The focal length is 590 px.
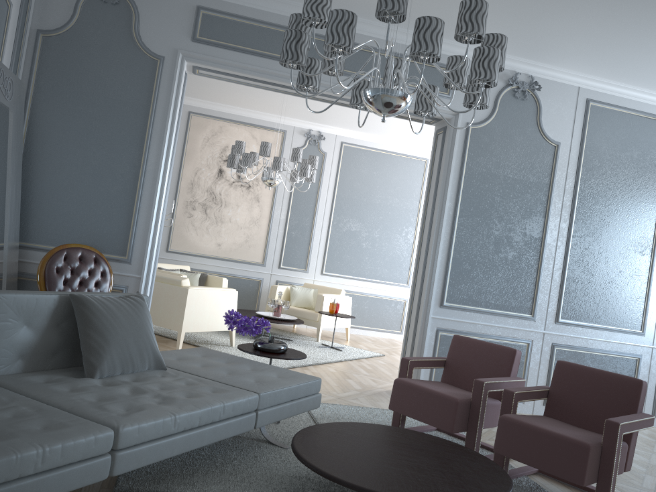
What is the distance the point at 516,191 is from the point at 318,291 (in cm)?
345

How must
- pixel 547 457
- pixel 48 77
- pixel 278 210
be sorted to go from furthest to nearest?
pixel 278 210 > pixel 48 77 > pixel 547 457

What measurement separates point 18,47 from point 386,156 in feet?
17.4

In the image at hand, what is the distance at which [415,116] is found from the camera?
467 centimetres

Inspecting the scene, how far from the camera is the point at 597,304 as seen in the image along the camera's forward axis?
16.0ft

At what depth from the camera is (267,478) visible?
2552mm

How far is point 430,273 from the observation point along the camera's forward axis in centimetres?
455

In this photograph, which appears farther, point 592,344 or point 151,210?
point 592,344

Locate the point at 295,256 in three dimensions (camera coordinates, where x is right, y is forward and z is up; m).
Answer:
(-0.44, 7.99, -0.14)

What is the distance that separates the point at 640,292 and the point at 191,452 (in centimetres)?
396

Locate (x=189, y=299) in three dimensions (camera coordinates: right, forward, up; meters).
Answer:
(-1.20, 5.14, -0.47)

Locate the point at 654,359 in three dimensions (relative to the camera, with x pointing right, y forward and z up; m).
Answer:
(2.74, 5.00, -0.95)

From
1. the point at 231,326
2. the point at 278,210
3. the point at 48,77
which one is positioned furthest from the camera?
the point at 278,210

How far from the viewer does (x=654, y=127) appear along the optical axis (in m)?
4.97

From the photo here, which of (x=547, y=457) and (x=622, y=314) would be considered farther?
(x=622, y=314)

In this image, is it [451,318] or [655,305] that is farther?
[655,305]

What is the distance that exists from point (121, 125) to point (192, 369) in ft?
6.57

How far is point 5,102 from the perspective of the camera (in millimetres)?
3428

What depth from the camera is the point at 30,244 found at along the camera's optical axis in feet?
12.8

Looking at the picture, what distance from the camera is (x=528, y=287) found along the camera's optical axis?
4730 millimetres

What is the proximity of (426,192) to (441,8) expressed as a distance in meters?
1.46

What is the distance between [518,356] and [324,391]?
1.55 m

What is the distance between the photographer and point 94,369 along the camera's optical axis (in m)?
2.36
